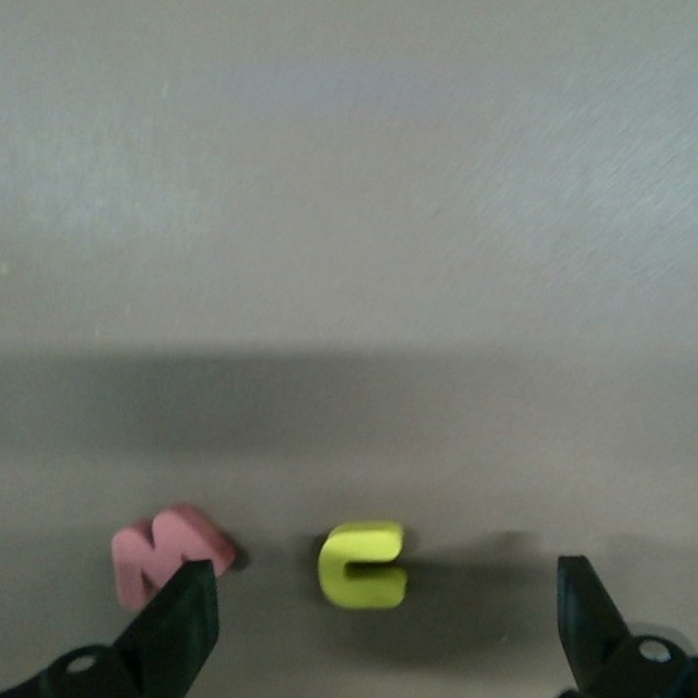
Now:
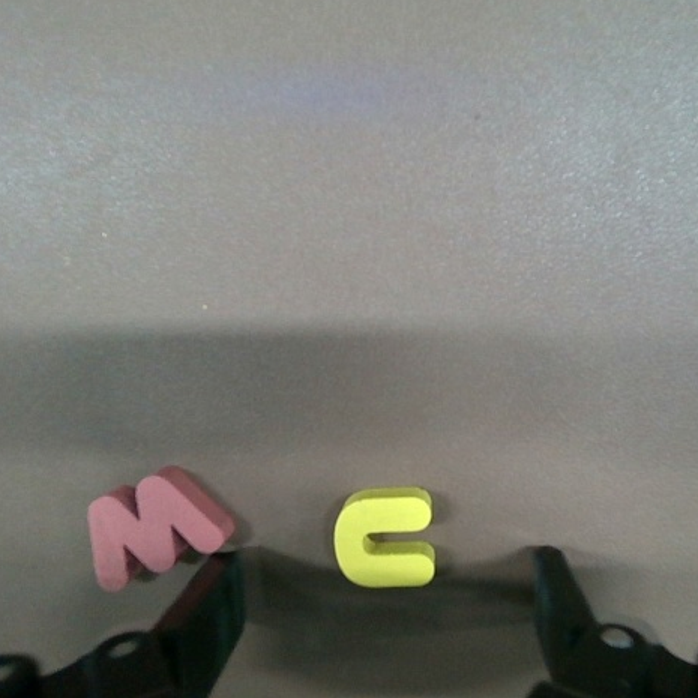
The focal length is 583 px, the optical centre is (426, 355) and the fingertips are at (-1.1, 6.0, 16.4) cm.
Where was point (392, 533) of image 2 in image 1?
[368, 562]
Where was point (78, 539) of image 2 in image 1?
[101, 556]
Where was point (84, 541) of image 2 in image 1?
[107, 562]
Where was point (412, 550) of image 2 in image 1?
[386, 576]
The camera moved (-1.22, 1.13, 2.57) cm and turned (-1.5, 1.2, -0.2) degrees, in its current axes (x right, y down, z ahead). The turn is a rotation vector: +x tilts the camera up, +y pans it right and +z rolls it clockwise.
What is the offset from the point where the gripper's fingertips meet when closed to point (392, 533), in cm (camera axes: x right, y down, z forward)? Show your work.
In image 1: (368, 562)
Lens distortion: small
Without the rotation = (368, 562) rotated by (1.5, -1.2, 0.2) degrees = (356, 545)
Disparity in x = 356 - 392 = -36 px
Pixels from centre = 356 - 426 = -70 px
Depth = (focal length * move right - pixels from centre * move ahead) / disparity = (583 * (-1.22) - (-70) * 2.57) / (-36) = (-711.26 - (-179.9)) / (-36) = -531.36 / (-36) = 14.8 cm
Right of the camera = (x - centre x) * depth / focal length = (392 - 426) * 14.8 / 583 = -0.9 cm
Down from the camera = (y - centre y) * depth / focal length = (533 - 355) * 14.8 / 583 = 4.5 cm
Offset = (right, down, depth) - fingertips = (-0.9, 4.5, 14.8) - (-1.1, 6.0, 16.4) = (0.2, -1.5, -1.6) cm
Between the fingers? maybe
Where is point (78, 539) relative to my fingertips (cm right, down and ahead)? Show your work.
In image 1: (101, 556)
Lens distortion: small, but the parallax is too slight for a reliable depth
Depth by eye: about 15.5 cm
Right of the camera: about -9.4 cm
Down from the camera: about 5.0 cm
Offset = (right, down, depth) - fingertips = (-9.4, 5.0, 15.5) - (-1.1, 6.0, 16.4) = (-8.3, -1.0, -0.9) cm
Between the fingers? no
